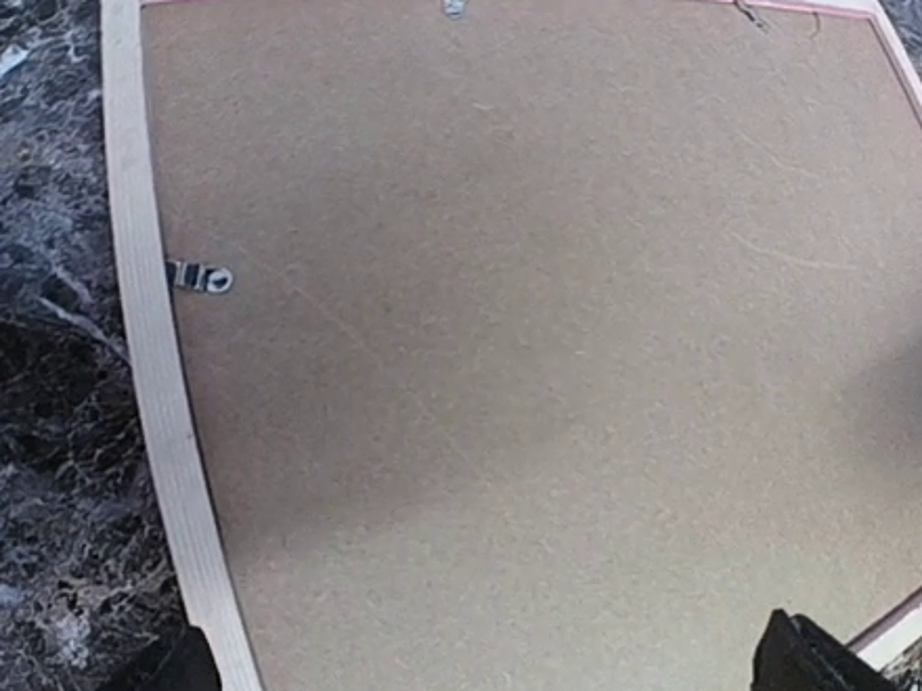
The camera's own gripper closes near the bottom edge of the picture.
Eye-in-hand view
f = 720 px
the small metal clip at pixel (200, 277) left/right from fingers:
Left: 9 cm
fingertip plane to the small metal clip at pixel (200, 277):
14 cm
